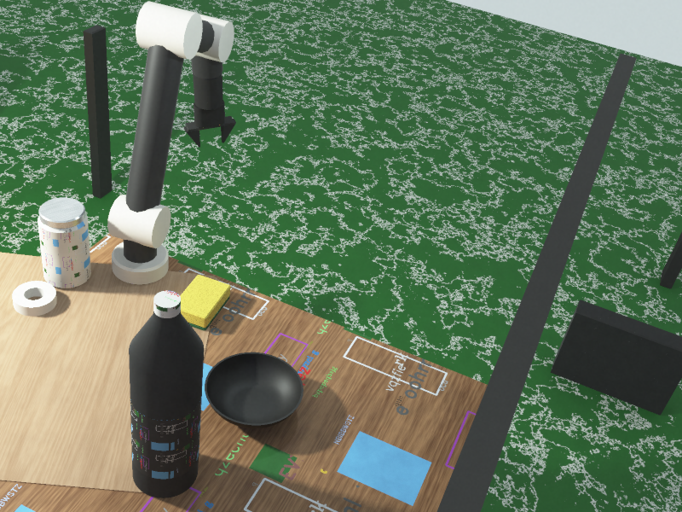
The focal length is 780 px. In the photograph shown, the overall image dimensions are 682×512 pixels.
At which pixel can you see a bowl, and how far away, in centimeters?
(253, 389), 121.3 centimeters

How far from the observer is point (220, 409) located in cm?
116.0

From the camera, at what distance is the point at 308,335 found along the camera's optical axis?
1.333 metres

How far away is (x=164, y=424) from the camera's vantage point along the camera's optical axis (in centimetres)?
95.3

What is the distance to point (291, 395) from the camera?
119.6 centimetres

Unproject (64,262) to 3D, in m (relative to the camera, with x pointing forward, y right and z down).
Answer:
(1.299, -0.459, 0.011)

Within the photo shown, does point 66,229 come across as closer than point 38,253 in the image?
Yes

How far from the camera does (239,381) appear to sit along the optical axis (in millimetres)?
1218

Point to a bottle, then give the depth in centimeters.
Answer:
(165, 400), 92.8 centimeters

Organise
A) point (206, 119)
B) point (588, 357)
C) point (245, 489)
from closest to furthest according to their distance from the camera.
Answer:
point (245, 489), point (206, 119), point (588, 357)

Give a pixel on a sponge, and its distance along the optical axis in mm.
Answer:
(204,301), 1318 mm

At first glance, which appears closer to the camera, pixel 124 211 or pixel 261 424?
pixel 261 424

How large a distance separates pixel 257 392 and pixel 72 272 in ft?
1.264

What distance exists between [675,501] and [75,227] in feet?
5.812

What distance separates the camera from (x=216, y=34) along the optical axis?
4.542 feet

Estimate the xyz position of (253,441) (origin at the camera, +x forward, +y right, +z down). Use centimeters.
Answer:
(113.9, -12.7, 27.0)

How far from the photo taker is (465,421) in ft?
4.027

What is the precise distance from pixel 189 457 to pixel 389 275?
1818 mm

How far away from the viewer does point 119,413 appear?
3.751ft

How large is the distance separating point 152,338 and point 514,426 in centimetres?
162.6
